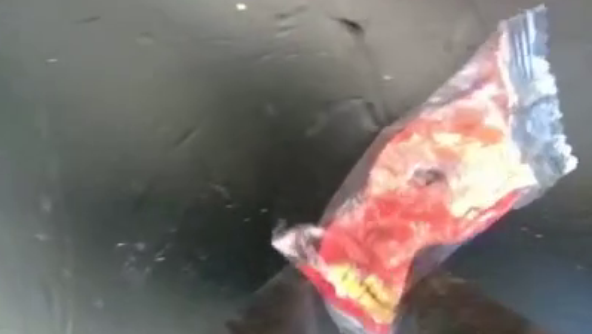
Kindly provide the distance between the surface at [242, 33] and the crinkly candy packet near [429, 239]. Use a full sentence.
The direct distance between the surface at [242, 33] and the crinkly candy packet near [429, 239] works out to 52 mm.

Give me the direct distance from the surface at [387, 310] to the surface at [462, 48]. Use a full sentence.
Measured in 3D, the distance from the surface at [387, 310] to the surface at [462, 48] is 53 mm.

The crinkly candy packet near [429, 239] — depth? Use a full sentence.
The distance between the camera and the crinkly candy packet near [429, 239] comes out to 87 mm.

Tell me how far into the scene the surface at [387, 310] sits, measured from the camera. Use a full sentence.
From where the picture was taken, the surface at [387, 310] is about 87 mm away.

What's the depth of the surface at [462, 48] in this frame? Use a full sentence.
Seen from the camera, the surface at [462, 48] lies at a depth of 96 mm.

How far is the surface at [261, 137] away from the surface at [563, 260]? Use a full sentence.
The direct distance between the surface at [261, 137] and the surface at [563, 260] works out to 72 mm.

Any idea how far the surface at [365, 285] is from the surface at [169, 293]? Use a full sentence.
The distance of the surface at [365, 285] from the surface at [169, 293] is about 41 mm.

